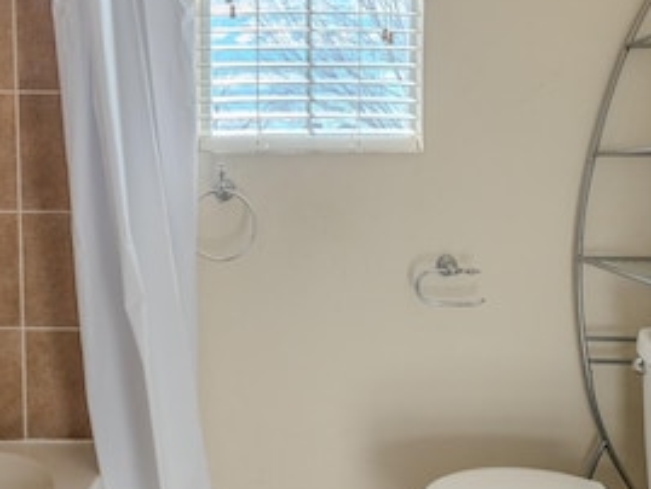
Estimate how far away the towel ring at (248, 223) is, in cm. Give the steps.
Edges: (220, 164), (217, 263)
Physical span: about 25.2 cm
Apparent span = sqrt((220 - 217)^2 + (263 - 164)^2) = 99 px
Focal length: about 610 px
Depth = focal length * physical span / apparent span = 610 * 25.2 / 99 = 155.3 cm
